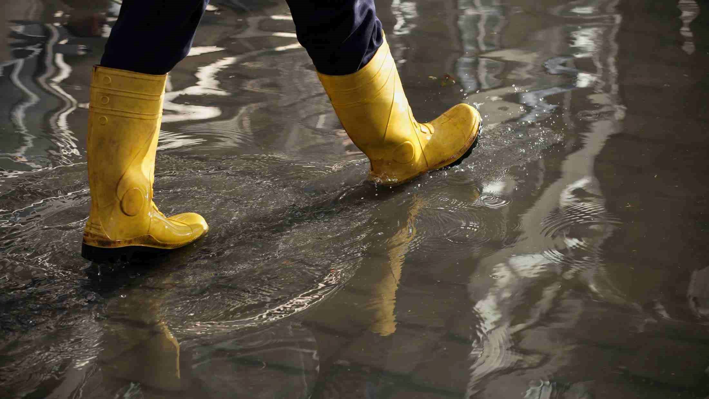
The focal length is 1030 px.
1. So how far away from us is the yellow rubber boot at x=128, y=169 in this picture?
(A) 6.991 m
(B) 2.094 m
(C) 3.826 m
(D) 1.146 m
B
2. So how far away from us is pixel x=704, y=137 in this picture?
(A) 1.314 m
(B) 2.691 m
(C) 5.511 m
B
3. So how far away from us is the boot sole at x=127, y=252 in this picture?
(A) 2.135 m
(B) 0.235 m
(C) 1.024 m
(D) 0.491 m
A
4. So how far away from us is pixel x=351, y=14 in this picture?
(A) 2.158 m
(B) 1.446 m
A
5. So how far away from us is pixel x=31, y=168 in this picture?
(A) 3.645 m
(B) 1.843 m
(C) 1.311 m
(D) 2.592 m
D
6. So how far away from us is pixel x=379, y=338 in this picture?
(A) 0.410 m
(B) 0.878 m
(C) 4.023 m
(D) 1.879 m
D
